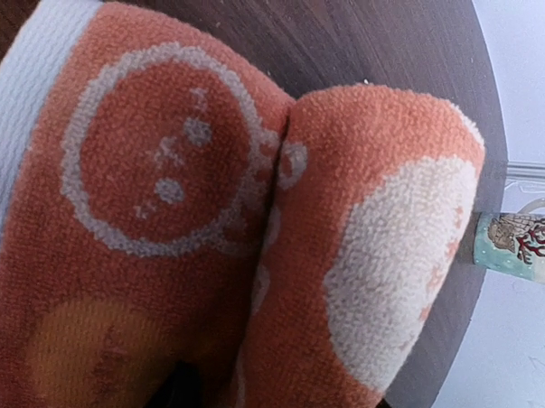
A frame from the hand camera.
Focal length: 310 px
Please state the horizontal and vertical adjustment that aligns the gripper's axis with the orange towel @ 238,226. 0.7 cm to the left, 5.2 cm up
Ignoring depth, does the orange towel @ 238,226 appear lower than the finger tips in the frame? no
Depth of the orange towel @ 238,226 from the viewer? ~8.0 cm
